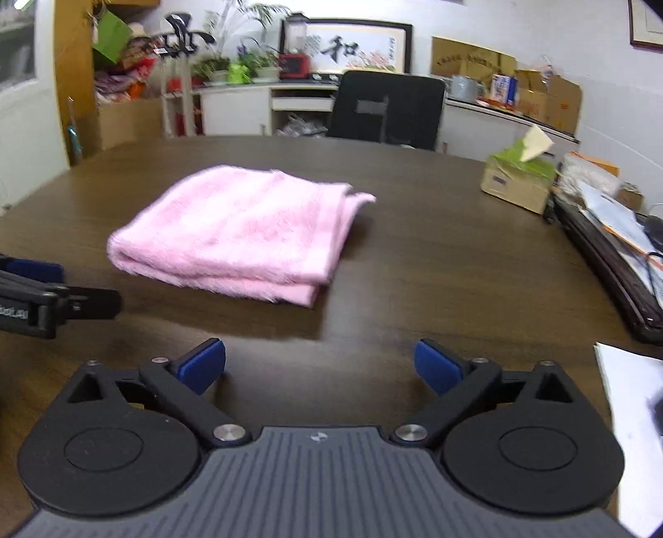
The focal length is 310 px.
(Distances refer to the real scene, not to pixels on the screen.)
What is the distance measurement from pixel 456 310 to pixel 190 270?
17.3cm

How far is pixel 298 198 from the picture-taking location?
0.786 ft

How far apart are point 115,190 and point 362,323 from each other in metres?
0.391

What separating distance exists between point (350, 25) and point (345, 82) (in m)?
0.959

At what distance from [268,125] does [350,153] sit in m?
1.170

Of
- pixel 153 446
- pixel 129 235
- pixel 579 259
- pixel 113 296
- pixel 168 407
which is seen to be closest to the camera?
pixel 153 446

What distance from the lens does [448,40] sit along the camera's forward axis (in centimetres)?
140.3

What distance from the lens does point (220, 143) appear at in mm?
527

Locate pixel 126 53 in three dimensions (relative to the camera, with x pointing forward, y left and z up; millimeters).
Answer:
(1400, 1351, 1507)

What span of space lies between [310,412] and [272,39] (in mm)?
2177

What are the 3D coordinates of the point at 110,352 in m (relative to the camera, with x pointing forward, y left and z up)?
(0.151, 0.128, -0.049)

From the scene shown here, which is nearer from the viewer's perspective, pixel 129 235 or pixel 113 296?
pixel 113 296

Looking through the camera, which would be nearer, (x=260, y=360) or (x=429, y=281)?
(x=260, y=360)

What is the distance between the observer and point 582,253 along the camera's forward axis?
26.0 centimetres

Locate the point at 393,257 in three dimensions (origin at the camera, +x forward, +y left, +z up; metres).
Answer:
(0.239, -0.056, 0.011)

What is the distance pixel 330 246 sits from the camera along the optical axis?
21.6 cm

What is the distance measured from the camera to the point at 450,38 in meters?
1.404

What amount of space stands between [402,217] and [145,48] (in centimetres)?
156.0

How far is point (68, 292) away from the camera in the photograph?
117mm

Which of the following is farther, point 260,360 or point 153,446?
point 260,360

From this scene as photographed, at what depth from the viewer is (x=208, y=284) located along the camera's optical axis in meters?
0.191

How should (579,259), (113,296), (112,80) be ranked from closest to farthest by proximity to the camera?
(113,296)
(579,259)
(112,80)

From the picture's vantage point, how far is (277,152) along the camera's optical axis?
0.461 meters
